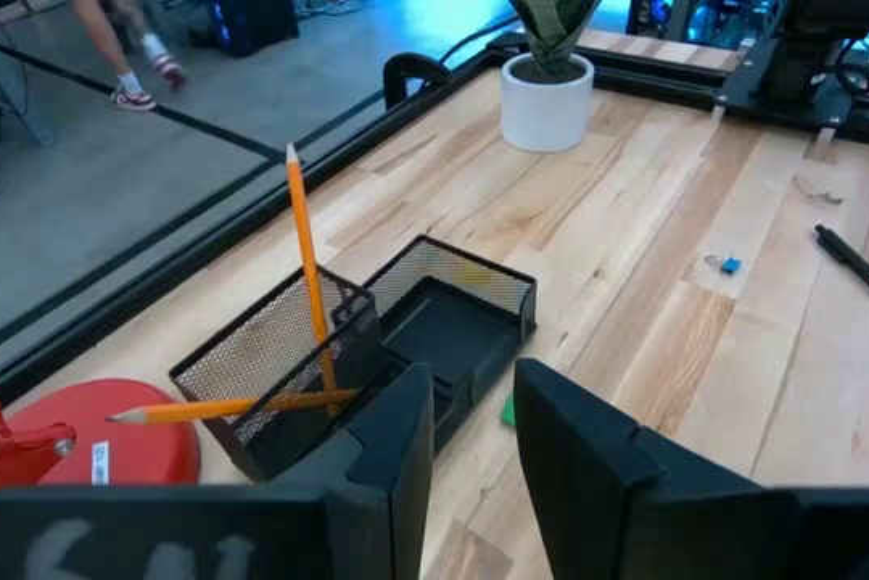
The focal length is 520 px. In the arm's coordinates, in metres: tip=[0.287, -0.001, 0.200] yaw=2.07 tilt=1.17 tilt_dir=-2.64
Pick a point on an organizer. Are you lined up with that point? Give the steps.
Organizer: pixel (378, 348)
Spot straight below the gripper: below the picture
Error right in the picture ≈ -0.046 m
Error up in the picture ≈ 0.148 m
Picture right, in the arm's axes = (cos(yaw), sin(yaw)) = (cos(2.07), sin(2.07)) = (-0.479, 0.878)
Picture up, in the arm's axes = (-sin(yaw), cos(yaw)) = (-0.878, -0.479)
Move = error right · picture right + error up · picture up = -0.046 · (-0.479, 0.878) + 0.148 · (-0.878, -0.479) = (-0.108, -0.111) m
Target = tip + move = (0.287, -0.001) + (-0.108, -0.111) = (0.179, -0.112) m
Length of the move = √((-0.108)² + (-0.111)²) = 0.155 m
Lined up (within 0.02 m)? 0.155 ≥ 0.02, so no
